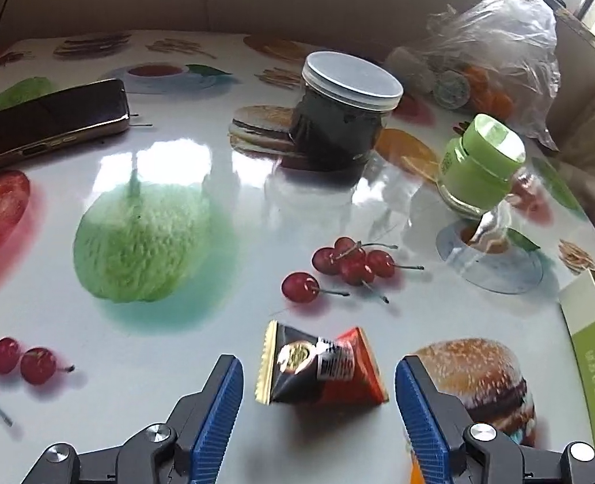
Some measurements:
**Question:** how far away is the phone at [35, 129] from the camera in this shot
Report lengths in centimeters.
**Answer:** 19.0

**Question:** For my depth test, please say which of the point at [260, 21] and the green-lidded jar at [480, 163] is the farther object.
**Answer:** point at [260, 21]

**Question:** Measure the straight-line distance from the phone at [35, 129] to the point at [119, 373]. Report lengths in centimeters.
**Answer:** 18.5

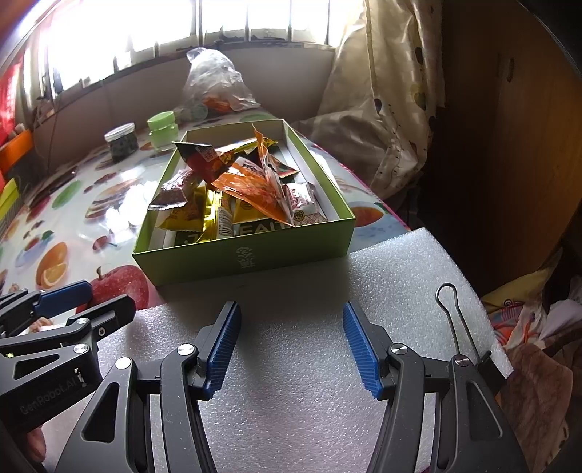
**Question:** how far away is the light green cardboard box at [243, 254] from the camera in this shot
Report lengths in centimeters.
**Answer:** 13.7

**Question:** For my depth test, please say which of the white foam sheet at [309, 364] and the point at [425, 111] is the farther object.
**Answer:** point at [425, 111]

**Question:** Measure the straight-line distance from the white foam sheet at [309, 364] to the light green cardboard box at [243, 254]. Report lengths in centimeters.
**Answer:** 7.5

